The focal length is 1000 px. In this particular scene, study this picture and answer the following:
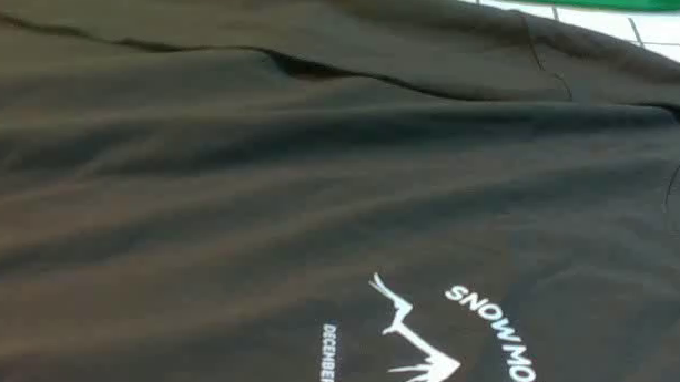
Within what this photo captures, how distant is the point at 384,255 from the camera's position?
0.395 meters

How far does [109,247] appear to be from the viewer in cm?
38.6

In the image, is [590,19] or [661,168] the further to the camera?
[590,19]

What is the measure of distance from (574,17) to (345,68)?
0.593ft

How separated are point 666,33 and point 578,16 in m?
0.055

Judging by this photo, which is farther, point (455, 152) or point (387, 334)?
point (455, 152)

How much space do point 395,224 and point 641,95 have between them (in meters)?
0.184

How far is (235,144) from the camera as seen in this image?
0.451 m

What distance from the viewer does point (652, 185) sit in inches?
17.95

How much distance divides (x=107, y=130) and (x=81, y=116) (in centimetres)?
1.8

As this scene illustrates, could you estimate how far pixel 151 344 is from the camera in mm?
342

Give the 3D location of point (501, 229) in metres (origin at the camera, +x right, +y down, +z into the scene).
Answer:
(0.068, 0.016, 0.417)

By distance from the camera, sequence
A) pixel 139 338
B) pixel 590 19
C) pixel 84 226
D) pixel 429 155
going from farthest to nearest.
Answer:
pixel 590 19 → pixel 429 155 → pixel 84 226 → pixel 139 338

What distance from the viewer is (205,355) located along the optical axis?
1.114 ft

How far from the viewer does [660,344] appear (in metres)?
0.362

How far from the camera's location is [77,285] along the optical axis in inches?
14.38

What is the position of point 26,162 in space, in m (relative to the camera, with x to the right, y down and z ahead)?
(-0.130, -0.012, 0.428)

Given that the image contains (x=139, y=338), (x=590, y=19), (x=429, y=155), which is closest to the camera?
(x=139, y=338)

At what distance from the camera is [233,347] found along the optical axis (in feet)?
1.128

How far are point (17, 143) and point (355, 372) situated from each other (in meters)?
0.188

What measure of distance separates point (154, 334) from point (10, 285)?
0.057m

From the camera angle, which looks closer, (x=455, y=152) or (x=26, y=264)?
(x=26, y=264)

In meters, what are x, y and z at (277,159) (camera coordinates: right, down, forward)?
(-0.027, -0.014, 0.449)
